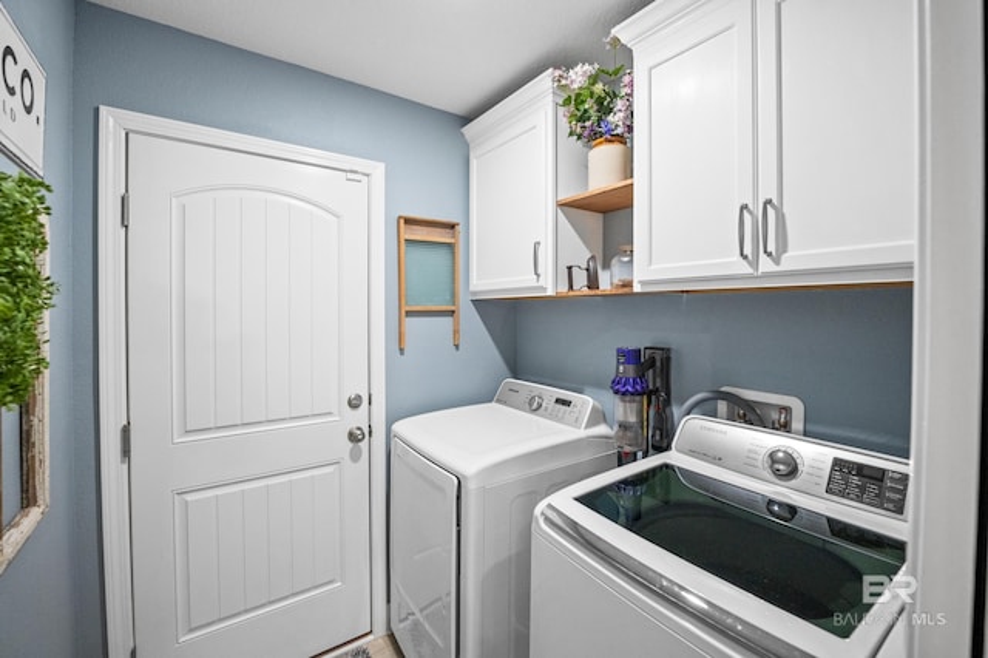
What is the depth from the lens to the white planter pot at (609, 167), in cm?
157.2
